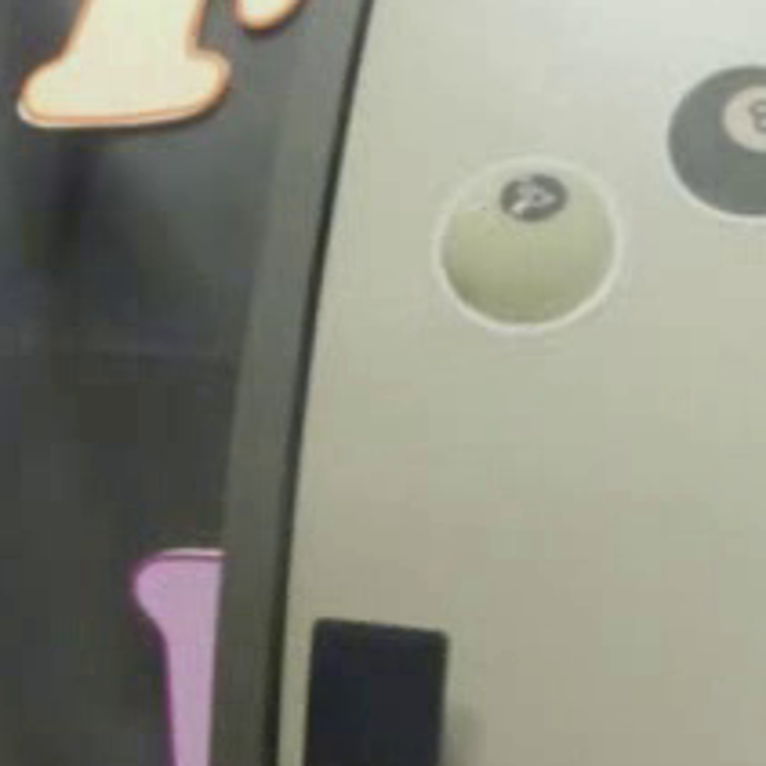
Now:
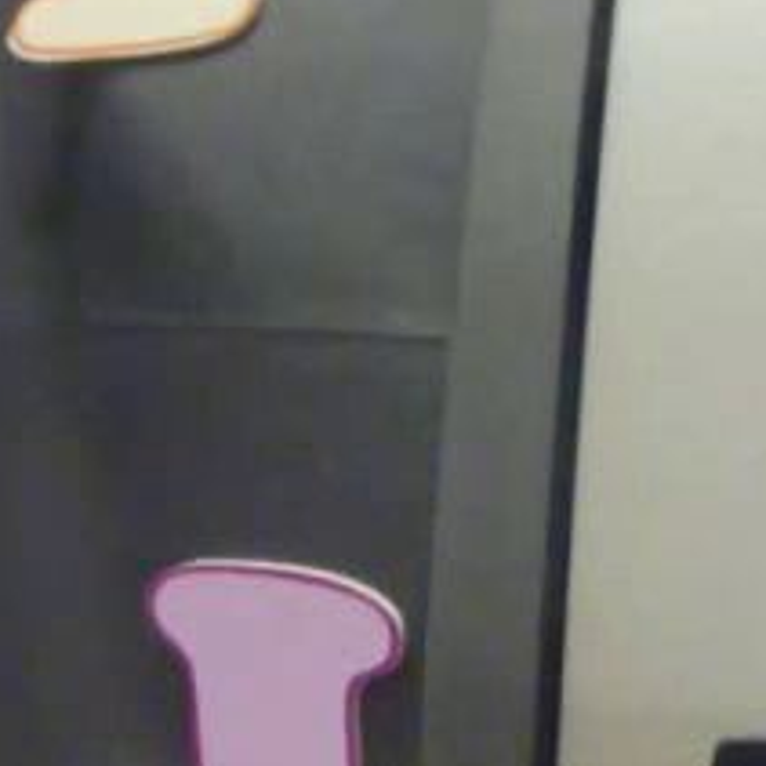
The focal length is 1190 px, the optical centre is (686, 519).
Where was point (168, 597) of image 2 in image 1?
[148, 580]
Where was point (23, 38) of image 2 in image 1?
[30, 106]
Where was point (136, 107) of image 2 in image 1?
[127, 164]
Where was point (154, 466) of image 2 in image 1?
[139, 472]
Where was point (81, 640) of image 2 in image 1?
[76, 618]
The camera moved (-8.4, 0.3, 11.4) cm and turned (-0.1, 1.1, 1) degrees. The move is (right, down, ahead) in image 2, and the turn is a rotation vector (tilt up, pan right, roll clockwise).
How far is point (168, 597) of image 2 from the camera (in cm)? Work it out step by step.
In image 1: (148, 580)
Lens distortion: too large to triangulate
Depth by eye: about 56.1 cm
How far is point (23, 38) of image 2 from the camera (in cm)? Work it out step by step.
In image 1: (30, 106)
Lens distortion: too large to triangulate
Depth by eye: about 57.9 cm
